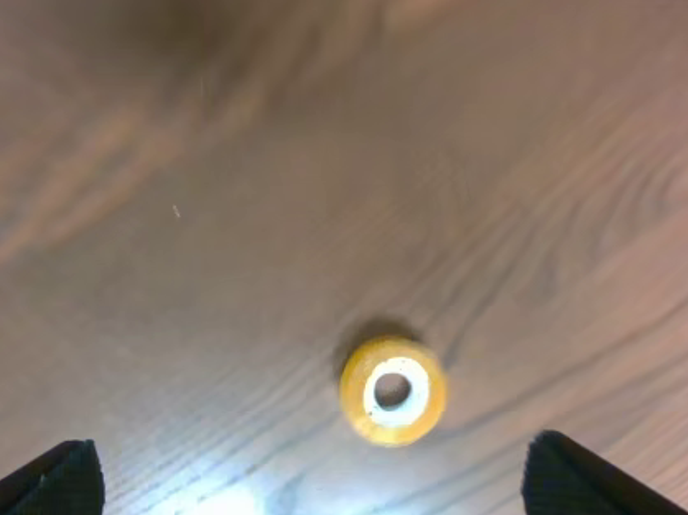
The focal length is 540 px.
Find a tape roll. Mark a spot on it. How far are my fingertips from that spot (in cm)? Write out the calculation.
Where the fingertips would meet: at (300, 480), depth ≈ 9.5 cm
Tape roll: at (395, 423), depth ≈ 28.5 cm
Forward = object depth - fingertip depth = 28.5 - 9.5 = 19.0 cm
Right of the fingertips ≈ 5.1 cm
Down from the fingertips ≈ 4.0 cm
Distance = √(forward² + right² + down²) = √(19.0² + 5.1² + 4.0²) = 20.1 cm
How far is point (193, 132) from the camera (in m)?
0.288
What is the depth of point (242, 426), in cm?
29.3
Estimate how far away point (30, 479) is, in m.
0.074
